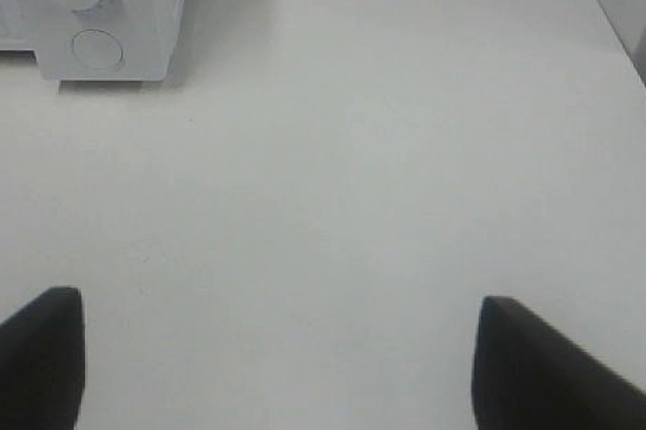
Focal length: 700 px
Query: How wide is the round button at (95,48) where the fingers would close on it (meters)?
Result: 0.034m
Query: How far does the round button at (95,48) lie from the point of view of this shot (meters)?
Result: 0.496m
